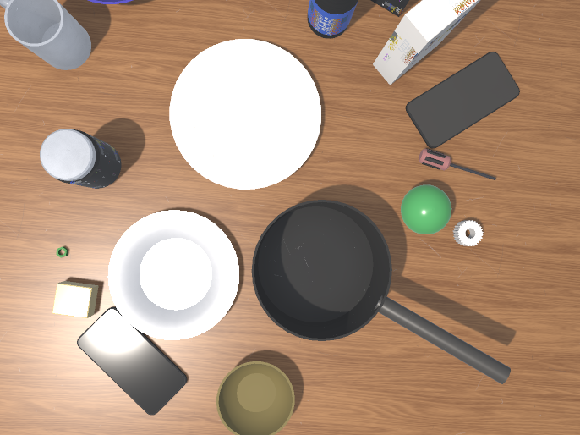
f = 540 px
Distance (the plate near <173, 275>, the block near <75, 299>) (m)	0.125
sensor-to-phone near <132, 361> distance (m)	0.724
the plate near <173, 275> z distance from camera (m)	0.731
